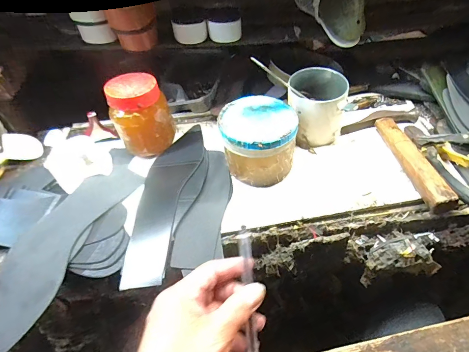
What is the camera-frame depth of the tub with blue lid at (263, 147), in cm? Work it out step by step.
Edges: (257, 95), (257, 187)
Real size across the view ≈ 13.3 cm
Size in pixels = 187 - 95 = 92 px
Focal length ≈ 310 px
Depth = focal length · real size / size in pixels = 310 · 13.3 / 92 = 44.8 cm
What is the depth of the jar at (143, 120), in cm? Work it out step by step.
Edges: (124, 74), (156, 156)
Real size across the view ≈ 13.2 cm
Size in pixels = √((156 - 124)² + (156 - 74)²) = 88 px
Depth = focal length · real size / size in pixels = 310 · 13.2 / 88 = 46.5 cm
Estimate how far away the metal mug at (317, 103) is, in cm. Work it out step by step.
Edges: (318, 66), (318, 147)
Real size across the view ≈ 12.5 cm
Size in pixels = 147 - 66 = 81 px
Depth = focal length · real size / size in pixels = 310 · 12.5 / 81 = 47.8 cm
